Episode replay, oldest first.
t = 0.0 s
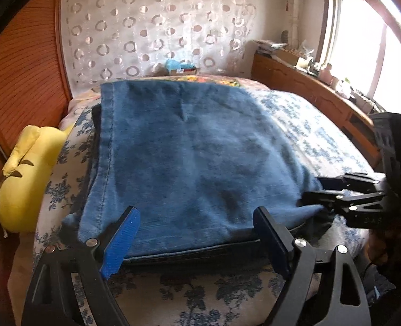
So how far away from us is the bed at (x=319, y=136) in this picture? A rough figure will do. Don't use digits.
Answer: Thirty-one centimetres
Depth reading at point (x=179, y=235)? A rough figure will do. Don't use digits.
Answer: Eleven centimetres
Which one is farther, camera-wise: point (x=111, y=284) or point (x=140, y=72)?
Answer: Point (x=140, y=72)
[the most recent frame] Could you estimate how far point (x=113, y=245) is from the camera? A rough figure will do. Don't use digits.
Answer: Seven centimetres
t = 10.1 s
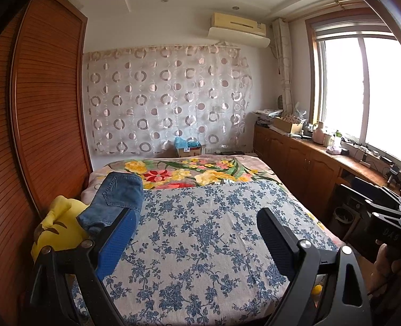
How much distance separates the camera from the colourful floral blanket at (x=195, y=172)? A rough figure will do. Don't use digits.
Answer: One hundred thirty centimetres
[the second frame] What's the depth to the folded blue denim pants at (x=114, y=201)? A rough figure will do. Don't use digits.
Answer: Forty-three centimetres
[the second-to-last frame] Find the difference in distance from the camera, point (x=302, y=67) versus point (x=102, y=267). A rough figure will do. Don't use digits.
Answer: One hundred twenty-four centimetres
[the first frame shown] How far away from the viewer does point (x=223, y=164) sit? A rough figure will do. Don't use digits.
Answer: Seventeen centimetres
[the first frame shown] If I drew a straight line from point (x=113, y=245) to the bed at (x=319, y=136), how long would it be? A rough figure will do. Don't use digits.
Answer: Forty-one centimetres
